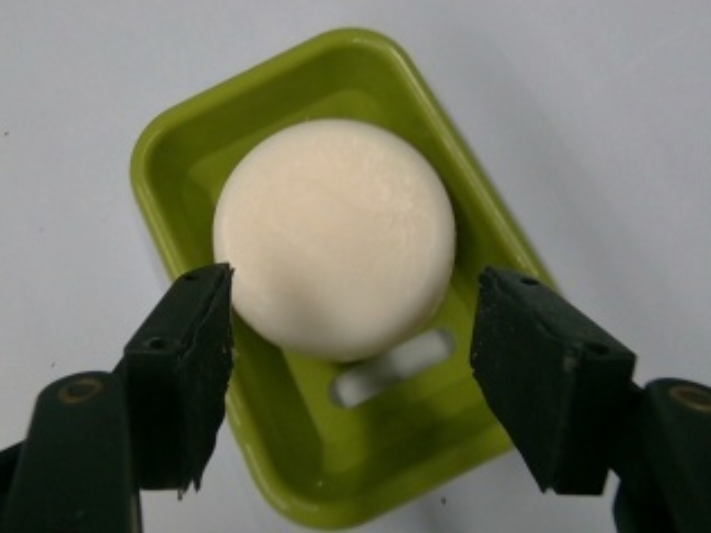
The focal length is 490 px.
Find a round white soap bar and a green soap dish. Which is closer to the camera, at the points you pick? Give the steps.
Round white soap bar: pixel (336, 235), depth ≈ 12.1 cm
Green soap dish: pixel (201, 163), depth ≈ 16.3 cm
Compare the depths: 12.1 < 16.3
Answer: round white soap bar
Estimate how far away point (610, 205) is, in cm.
16.5
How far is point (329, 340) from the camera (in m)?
0.121
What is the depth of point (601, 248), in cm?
16.2
